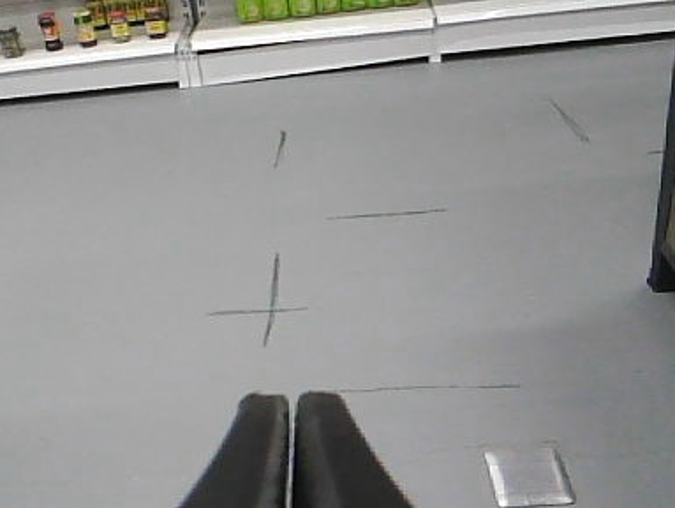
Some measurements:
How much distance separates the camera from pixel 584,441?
It's 146.3 cm away.
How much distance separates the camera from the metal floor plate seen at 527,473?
It's 141.3 cm away.
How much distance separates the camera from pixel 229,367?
It's 171.2 cm away.
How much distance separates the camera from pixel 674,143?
It's 166.5 cm away.
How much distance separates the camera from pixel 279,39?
It's 320.8 cm away.
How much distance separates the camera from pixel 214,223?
It's 227.4 cm away.
